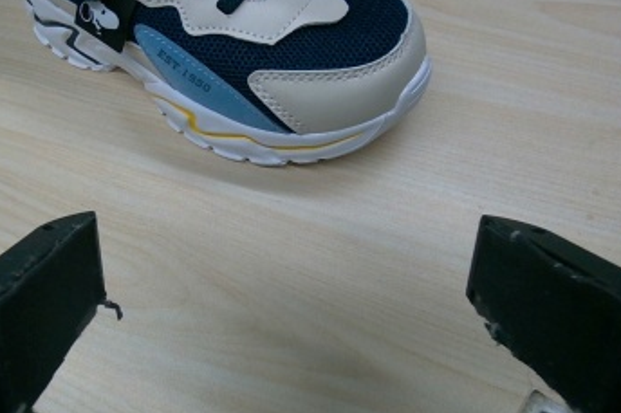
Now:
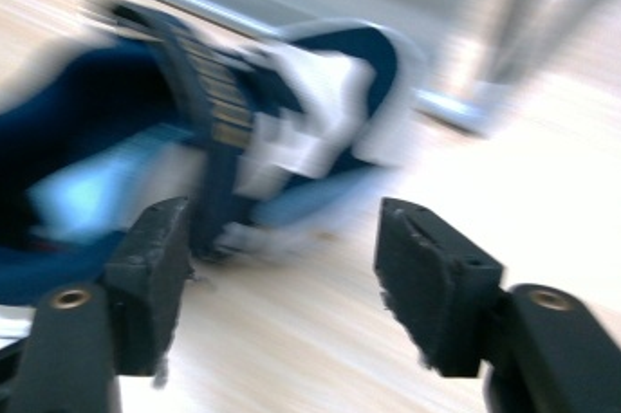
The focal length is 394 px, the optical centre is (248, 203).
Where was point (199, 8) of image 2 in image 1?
out of view
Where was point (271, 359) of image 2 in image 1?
[134, 195]
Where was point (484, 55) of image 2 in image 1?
out of view
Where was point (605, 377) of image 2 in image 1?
on the gripper
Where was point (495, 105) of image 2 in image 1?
out of view
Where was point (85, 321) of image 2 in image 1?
on the gripper
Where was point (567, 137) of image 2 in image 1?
out of view
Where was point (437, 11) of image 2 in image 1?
out of view
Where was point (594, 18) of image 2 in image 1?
out of view
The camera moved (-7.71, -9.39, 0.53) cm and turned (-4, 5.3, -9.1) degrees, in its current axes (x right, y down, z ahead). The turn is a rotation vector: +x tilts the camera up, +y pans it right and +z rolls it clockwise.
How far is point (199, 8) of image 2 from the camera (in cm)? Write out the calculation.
Same point in image 1: out of view, so can't triangulate
Estimated depth ≈ 22.9 cm
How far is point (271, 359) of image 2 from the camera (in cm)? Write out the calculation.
Same point in image 1: (134, 195)
Lens distortion: small
Corrected for the turn = (134, 195) rotated by (4, -5.3, 9.1) degrees = (98, 145)
Parallax in y = 145 − 359 = -214 px
Pixels from centre = 145 − 203 = -58 px
Depth = (focal length × move down − pixels from centre × move ahead) / parallax = (394 × (-9.39) − (-58) × 0.53) / (-214) = (-3699.66 − (-30.74)) / (-214) = -3668.92 / (-214) = 17.1 cm
